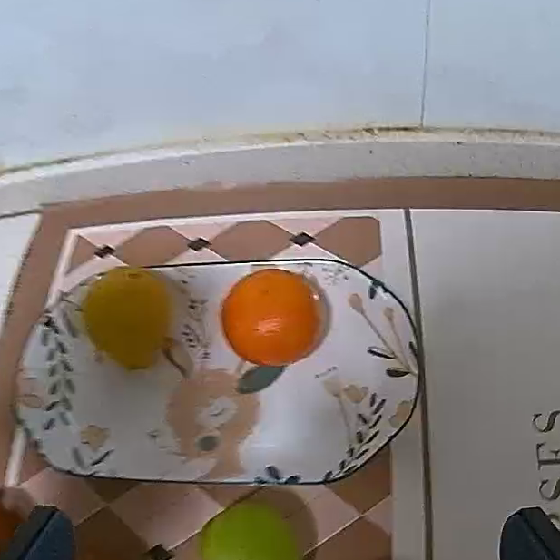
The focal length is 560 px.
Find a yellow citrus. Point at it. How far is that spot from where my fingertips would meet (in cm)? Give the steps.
Where the fingertips would meet: at (290, 511), depth ≈ 12.9 cm
Yellow citrus: at (125, 308), depth ≈ 34.7 cm
Ahead = object depth - fingertip depth = 34.7 - 12.9 = 21.8 cm
Right of the fingertips ≈ -10.3 cm
Down from the fingertips ≈ -6.8 cm
Distance = sqrt(ahead^2 + right^2 + down^2) = sqrt(21.8^2 + (-10.3)^2 + (-6.8)^2) = 25.1 cm
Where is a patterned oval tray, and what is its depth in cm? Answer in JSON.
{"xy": [201, 414], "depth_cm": 36.7}
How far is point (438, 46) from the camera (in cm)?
34.1
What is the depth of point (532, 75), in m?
0.352
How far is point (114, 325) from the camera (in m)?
0.348
